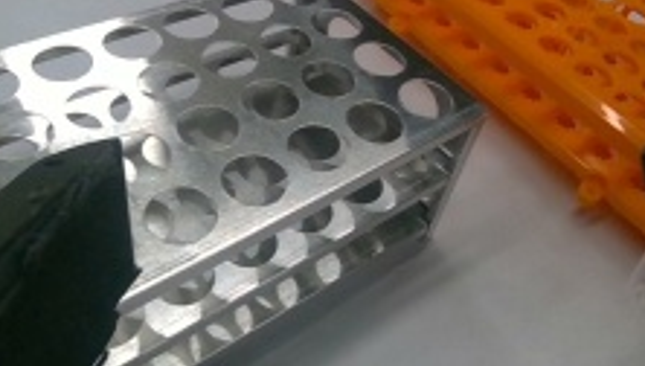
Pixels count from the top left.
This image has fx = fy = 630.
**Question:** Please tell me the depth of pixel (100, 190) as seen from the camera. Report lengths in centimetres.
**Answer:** 8.7

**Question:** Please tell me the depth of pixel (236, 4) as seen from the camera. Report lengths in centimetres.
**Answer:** 23.9

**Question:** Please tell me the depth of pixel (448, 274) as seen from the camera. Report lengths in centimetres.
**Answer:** 25.7

